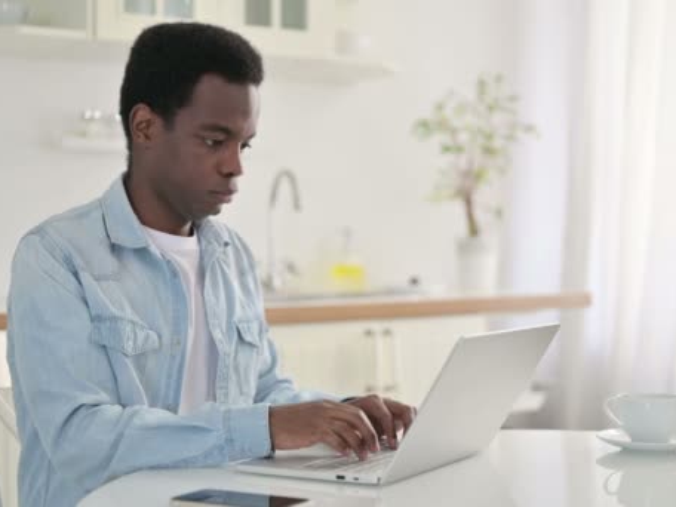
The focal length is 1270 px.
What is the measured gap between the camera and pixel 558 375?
4136mm

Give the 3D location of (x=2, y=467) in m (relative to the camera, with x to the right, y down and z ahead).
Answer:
(-0.70, 0.45, 2.65)

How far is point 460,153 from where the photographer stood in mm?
4029

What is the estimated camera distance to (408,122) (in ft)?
13.7

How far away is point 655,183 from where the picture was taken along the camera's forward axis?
376cm

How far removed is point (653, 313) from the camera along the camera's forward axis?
3.75 meters

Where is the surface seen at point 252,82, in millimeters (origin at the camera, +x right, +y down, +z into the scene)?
(-114, -230, 1709)

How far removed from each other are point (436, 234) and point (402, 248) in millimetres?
149

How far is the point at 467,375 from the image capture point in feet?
4.38

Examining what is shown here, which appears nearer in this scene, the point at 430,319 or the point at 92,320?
the point at 92,320

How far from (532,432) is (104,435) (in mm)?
585

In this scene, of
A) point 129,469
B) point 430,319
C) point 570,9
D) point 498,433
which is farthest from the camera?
point 570,9

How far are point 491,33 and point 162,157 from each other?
2.83 m

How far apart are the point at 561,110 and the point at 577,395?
0.94 metres

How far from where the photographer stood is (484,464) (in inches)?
57.2

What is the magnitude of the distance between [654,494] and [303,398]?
61 cm

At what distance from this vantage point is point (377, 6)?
13.5 feet

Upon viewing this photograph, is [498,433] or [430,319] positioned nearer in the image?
[498,433]

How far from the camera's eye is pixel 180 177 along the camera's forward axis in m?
1.69

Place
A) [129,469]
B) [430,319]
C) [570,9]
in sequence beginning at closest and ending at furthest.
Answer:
[129,469] < [430,319] < [570,9]

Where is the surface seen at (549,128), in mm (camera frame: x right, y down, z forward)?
(701, -415, 4218)

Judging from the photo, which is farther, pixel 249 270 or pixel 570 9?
pixel 570 9

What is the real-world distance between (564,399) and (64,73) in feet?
6.05
